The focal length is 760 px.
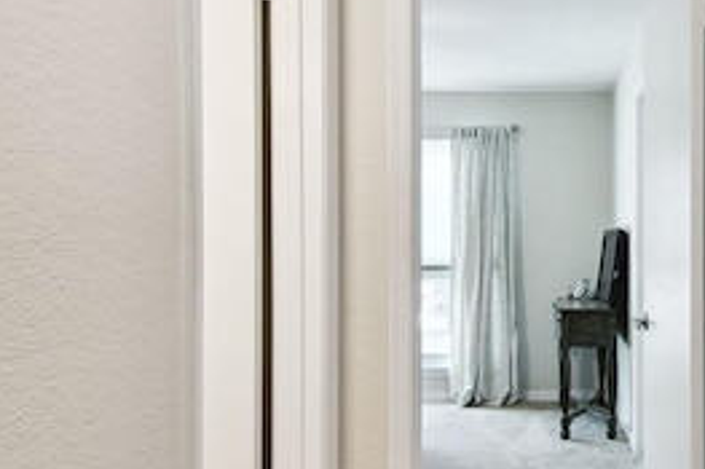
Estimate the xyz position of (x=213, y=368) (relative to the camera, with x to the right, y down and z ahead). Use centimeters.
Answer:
(-28, 30, 181)

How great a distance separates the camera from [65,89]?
935 millimetres

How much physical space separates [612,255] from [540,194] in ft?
4.00

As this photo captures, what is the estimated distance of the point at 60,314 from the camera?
925 millimetres

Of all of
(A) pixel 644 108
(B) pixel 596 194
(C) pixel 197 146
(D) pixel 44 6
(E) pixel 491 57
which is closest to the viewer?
(D) pixel 44 6

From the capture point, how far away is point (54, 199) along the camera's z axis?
918 millimetres

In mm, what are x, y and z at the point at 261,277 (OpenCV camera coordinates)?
(-185, 99, 1844)

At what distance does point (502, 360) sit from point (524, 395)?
34cm

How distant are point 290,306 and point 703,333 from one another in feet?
3.46

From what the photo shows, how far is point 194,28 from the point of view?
122cm

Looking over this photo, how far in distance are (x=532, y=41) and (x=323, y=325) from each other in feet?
10.9

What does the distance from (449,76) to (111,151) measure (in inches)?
192

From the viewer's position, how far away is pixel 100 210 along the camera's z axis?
100 cm

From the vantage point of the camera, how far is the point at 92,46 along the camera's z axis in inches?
38.7

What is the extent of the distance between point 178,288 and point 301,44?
857 millimetres

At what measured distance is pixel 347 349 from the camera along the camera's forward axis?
6.40ft

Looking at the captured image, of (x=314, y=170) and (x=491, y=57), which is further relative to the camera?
(x=491, y=57)

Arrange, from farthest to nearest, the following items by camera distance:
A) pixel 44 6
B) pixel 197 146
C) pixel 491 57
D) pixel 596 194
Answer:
pixel 596 194 > pixel 491 57 > pixel 197 146 > pixel 44 6

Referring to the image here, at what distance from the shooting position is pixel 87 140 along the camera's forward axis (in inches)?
38.2

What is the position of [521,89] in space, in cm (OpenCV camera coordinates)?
(137, -117, 602)

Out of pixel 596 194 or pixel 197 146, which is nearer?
pixel 197 146

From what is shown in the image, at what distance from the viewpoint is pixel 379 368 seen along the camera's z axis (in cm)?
193

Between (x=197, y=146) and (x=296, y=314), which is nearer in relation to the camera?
(x=197, y=146)
